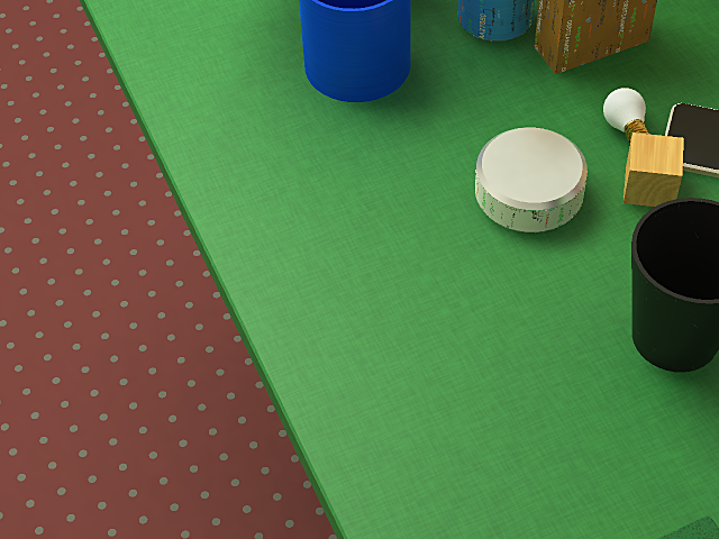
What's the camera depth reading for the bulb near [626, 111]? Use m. Around 1.076m.
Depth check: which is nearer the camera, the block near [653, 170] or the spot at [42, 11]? the block near [653, 170]
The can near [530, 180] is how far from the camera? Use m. Maybe 1.026m.
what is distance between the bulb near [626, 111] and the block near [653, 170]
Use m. 0.074m or so.
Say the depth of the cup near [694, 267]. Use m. Roughly 0.965m.
